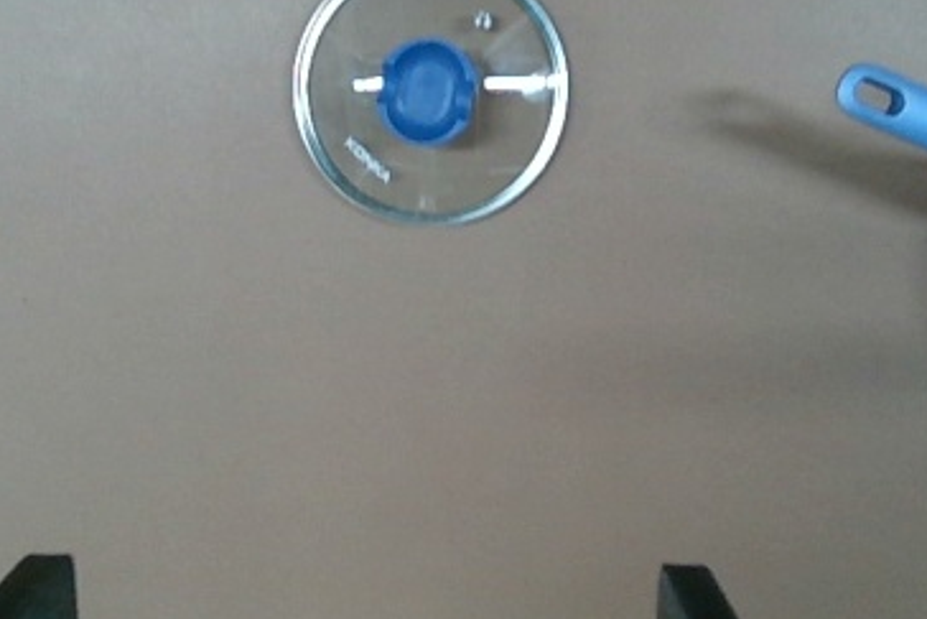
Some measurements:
The estimated width of the blue knob is 5.5 cm.
